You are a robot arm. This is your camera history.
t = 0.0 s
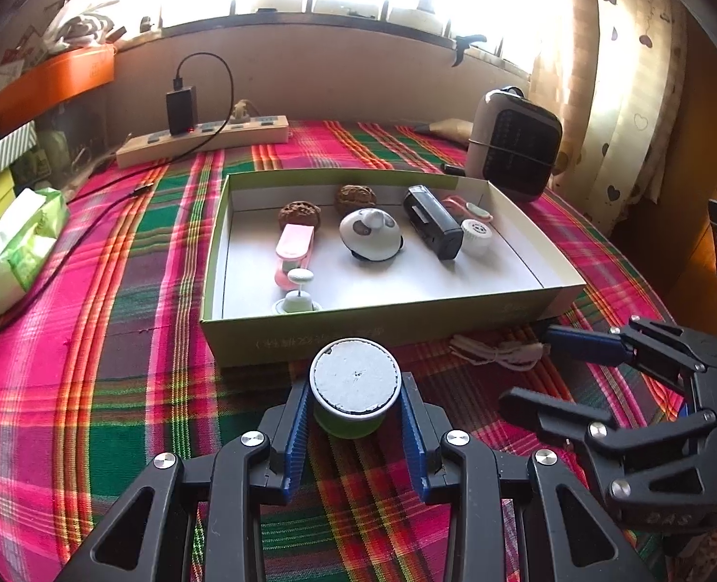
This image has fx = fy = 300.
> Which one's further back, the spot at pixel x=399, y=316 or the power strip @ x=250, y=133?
the power strip @ x=250, y=133
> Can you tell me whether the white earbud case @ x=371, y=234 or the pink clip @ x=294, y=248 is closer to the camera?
the pink clip
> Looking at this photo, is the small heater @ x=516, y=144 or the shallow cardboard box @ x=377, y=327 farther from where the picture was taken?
the small heater
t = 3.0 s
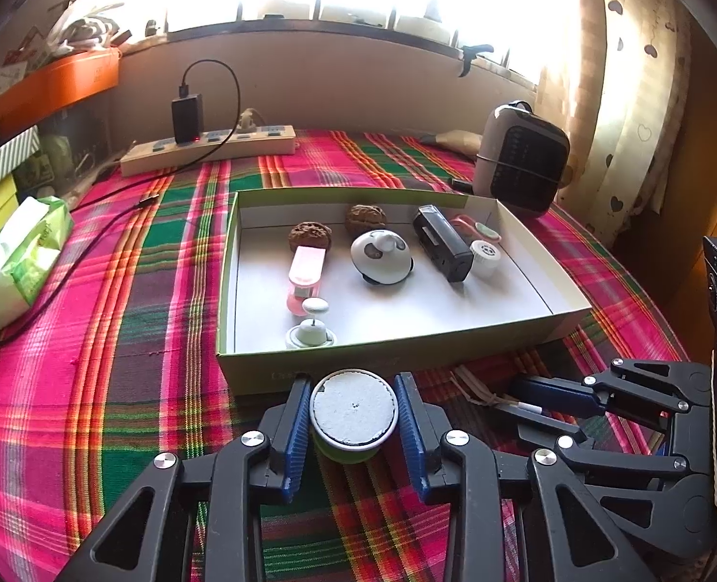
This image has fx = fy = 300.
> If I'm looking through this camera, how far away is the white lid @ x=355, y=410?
104 mm
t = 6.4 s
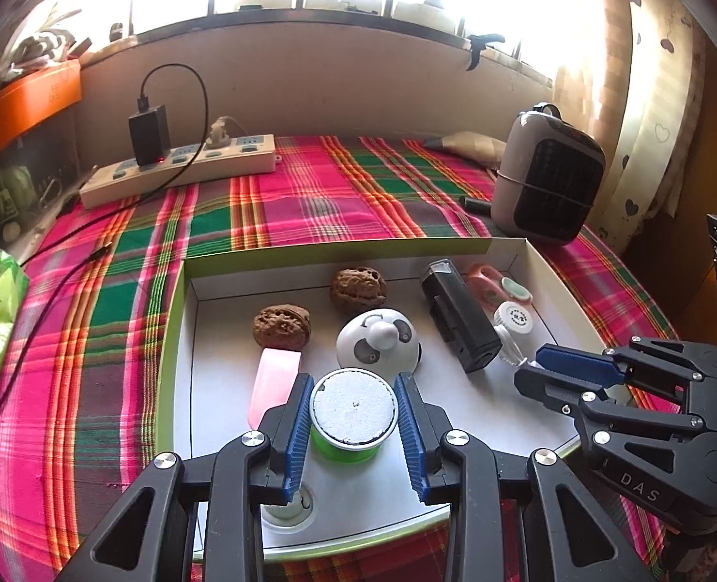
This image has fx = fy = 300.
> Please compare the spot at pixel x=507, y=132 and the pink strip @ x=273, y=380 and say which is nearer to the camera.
the pink strip @ x=273, y=380
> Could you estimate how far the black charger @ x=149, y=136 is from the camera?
242 mm
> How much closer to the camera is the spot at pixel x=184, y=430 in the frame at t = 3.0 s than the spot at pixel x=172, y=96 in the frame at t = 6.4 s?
211 mm
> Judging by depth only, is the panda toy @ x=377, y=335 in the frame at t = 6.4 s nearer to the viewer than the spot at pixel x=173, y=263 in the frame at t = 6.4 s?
yes
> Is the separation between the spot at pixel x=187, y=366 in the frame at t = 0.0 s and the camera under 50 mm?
no
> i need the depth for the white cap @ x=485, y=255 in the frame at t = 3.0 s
220 mm
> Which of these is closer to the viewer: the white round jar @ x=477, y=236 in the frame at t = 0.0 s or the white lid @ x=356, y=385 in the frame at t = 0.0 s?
the white lid
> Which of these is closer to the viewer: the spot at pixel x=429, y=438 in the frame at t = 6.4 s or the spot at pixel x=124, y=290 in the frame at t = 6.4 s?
the spot at pixel x=429, y=438 in the frame at t = 6.4 s
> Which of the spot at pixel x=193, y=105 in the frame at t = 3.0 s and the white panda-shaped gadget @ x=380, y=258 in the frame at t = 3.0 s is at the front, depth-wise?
the white panda-shaped gadget @ x=380, y=258 in the frame at t = 3.0 s
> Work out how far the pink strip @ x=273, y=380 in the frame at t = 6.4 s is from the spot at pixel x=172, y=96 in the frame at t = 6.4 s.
476 mm
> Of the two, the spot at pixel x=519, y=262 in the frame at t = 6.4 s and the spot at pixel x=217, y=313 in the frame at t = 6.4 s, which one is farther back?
the spot at pixel x=519, y=262 in the frame at t = 6.4 s
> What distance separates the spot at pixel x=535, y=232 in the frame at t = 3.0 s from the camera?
321 mm
